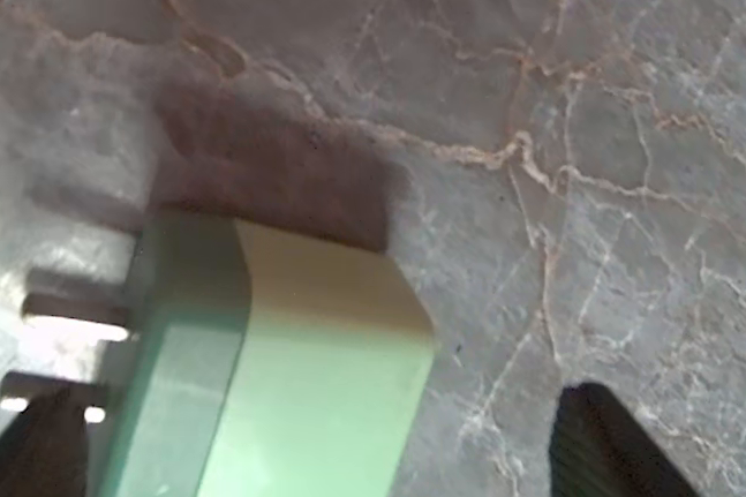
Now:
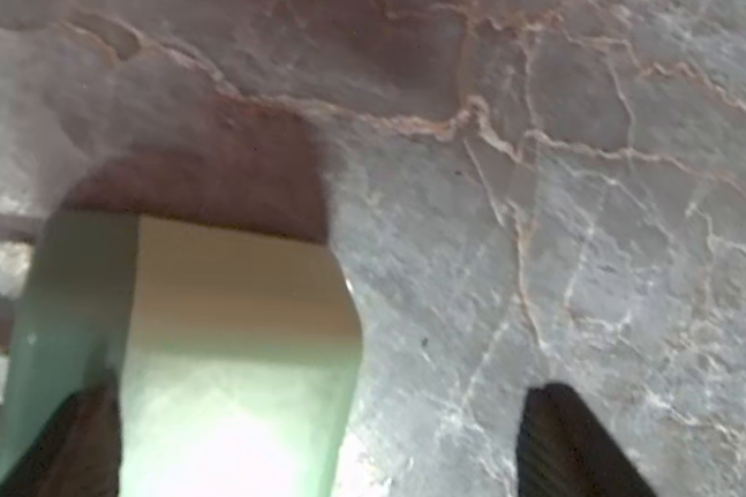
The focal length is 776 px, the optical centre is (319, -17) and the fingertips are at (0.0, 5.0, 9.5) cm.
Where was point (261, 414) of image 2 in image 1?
[350, 400]
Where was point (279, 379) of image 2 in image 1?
[370, 371]
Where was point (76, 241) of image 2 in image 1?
[184, 237]
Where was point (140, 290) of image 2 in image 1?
[255, 282]
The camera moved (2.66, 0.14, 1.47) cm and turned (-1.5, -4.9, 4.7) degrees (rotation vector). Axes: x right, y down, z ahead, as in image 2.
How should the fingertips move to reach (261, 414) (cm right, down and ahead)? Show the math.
Same point in image 1: (350, 400)
Lens distortion: small
Corrected for the turn = (350, 400) rotated by (1.5, 4.9, -4.7) degrees = (449, 371)
Parallax in x = 449 - 261 = 188 px
Pixels from centre = 449 - 319 = 130 px
Depth = (focal length × move right - pixels from centre × move ahead) / parallax = (776 × 2.66 - 130 × 1.47) / 188 = (2064.16 - 191.1) / 188 = 1873.06 / 188 = 10.0 cm
Right of the camera ≈ -0.7 cm
Down from the camera ≈ 5.2 cm
From the fingertips = (right, down, depth) - fingertips = (-0.7, 5.2, 10.0) - (0.0, 5.0, 9.5) = (-0.7, 0.2, 0.5) cm
Between the fingers? yes
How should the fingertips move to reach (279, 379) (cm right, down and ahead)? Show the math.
Same point in image 1: (370, 371)
Lens distortion: small
Corrected for the turn = (370, 371) rotated by (1.5, 4.9, -4.7) degrees = (467, 342)
Parallax in x = 467 - 279 = 188 px
Pixels from centre = 467 - 319 = 148 px
Depth = (focal length × move right - pixels from centre × move ahead) / parallax = (776 × 2.66 - 148 × 1.47) / 188 = (2064.16 - 217.56) / 188 = 1846.6 / 188 = 9.8 cm
Right of the camera ≈ -0.5 cm
Down from the camera ≈ 4.7 cm
From the fingertips = (right, down, depth) - fingertips = (-0.5, 4.7, 9.8) - (0.0, 5.0, 9.5) = (-0.5, -0.3, 0.3) cm
Between the fingers? yes
